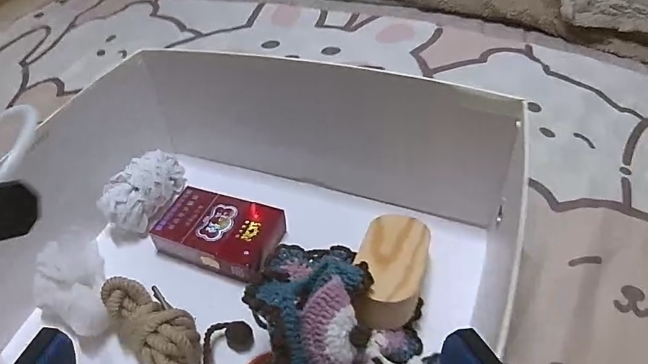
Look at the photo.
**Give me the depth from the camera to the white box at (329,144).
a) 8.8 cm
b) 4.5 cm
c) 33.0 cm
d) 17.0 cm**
c

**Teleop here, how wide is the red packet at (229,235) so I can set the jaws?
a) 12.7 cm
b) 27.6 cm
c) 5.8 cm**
c

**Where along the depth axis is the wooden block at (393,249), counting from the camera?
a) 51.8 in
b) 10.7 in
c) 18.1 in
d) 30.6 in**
b

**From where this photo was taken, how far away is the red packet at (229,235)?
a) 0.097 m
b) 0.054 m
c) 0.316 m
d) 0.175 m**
c

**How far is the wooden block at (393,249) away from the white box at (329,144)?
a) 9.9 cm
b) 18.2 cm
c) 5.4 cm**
a

